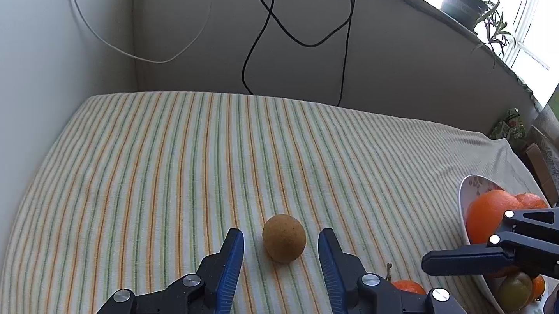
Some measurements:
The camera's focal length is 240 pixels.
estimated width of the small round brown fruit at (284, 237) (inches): 1
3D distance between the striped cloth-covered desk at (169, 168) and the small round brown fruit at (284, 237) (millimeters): 95
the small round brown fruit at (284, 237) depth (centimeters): 13
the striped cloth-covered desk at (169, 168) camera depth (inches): 6
